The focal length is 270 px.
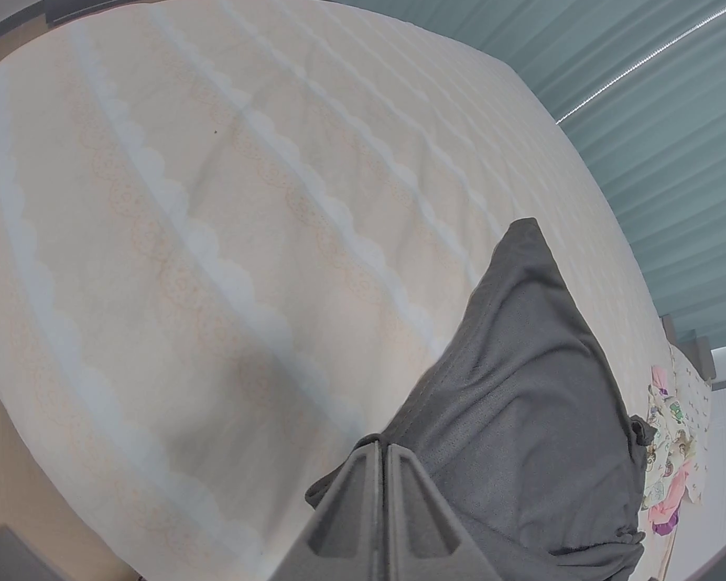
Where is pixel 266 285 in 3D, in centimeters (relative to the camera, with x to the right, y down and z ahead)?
(-4.8, -0.3, 13.1)

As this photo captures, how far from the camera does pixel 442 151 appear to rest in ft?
0.843

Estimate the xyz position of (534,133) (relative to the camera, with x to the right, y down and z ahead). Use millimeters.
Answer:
(394, -376, 520)

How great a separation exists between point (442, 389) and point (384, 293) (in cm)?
6.6

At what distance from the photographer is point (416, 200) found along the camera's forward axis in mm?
207

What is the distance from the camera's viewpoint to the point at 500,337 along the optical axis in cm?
18.7

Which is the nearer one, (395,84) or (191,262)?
(191,262)

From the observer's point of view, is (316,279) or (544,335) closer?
(316,279)

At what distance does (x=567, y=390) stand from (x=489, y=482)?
15.3 cm

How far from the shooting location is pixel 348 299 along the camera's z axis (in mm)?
151

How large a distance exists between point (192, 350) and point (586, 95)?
1.696 metres

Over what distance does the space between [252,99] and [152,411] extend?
20.2cm

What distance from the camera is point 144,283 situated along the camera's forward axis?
4.13 inches

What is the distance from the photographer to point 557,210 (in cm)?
38.7

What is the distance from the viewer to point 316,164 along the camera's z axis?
17.2cm

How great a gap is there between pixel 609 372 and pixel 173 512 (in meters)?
0.470

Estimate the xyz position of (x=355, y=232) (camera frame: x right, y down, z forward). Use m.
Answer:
(-0.005, -0.036, 0.168)

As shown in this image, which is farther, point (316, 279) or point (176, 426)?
point (316, 279)

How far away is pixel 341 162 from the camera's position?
0.601 feet

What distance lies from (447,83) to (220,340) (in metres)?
0.476

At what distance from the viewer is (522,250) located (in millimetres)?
237

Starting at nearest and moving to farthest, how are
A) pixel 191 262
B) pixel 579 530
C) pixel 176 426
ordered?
1. pixel 176 426
2. pixel 191 262
3. pixel 579 530

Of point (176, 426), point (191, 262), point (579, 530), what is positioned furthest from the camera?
point (579, 530)
